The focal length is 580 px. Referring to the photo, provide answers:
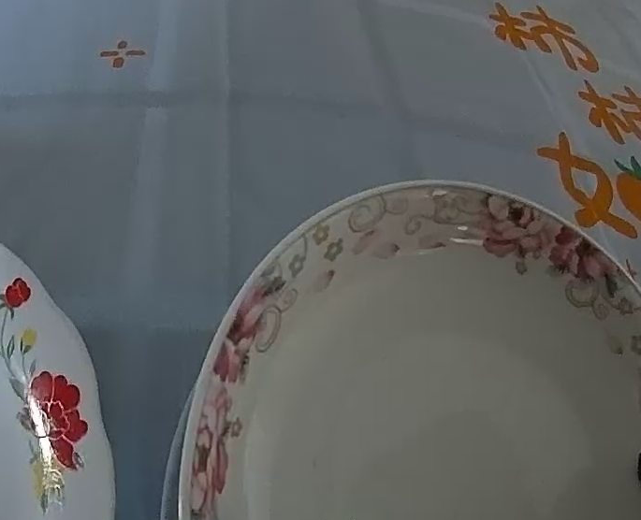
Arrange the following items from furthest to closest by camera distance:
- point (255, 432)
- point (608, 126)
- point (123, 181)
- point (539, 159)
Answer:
point (608, 126) > point (539, 159) > point (123, 181) > point (255, 432)

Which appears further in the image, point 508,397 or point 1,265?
point 508,397

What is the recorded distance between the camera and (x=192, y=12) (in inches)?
10.78

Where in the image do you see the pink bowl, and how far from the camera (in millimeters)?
(442,468), 155 millimeters

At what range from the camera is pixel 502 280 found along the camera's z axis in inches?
6.92

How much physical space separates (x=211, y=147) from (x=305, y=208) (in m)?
0.045

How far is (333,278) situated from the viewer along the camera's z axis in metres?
0.156

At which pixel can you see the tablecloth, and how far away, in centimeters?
[207,85], 24.4 centimeters

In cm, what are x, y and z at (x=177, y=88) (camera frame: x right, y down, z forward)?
(-5.8, -7.7, 24.0)

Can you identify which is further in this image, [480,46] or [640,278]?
[480,46]

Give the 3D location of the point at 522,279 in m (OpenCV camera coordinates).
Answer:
(0.064, 0.003, 0.177)

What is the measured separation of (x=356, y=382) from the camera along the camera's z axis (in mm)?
154

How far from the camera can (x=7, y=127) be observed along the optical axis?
0.214 m

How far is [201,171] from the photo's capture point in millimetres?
216

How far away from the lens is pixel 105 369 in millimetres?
167

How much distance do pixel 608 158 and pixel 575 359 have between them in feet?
0.521

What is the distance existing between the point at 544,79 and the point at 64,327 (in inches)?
11.43

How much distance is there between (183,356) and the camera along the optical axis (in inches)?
6.89
